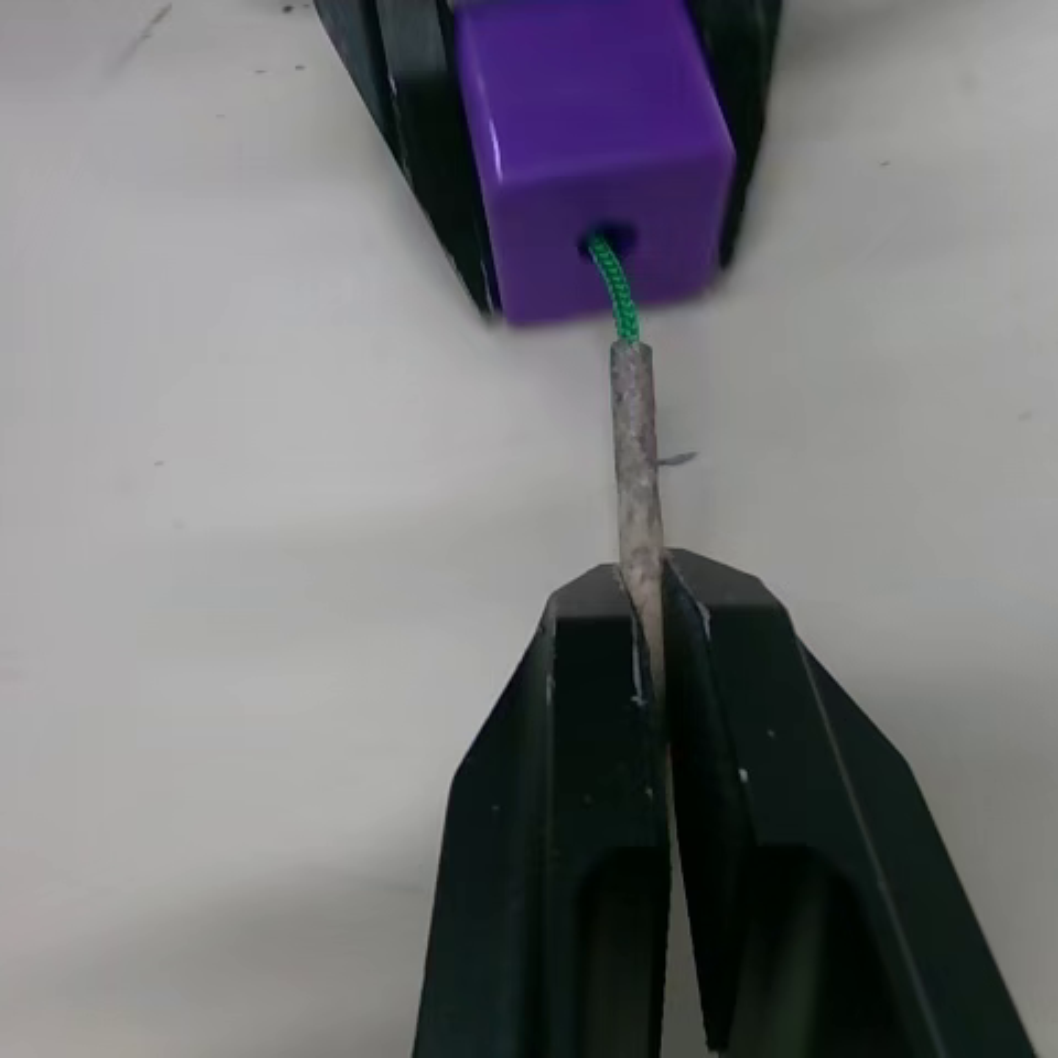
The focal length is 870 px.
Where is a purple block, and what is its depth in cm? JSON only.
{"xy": [596, 122], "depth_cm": 9.9}
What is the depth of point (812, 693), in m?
0.069
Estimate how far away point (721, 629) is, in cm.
7.4
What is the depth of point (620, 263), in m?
0.109
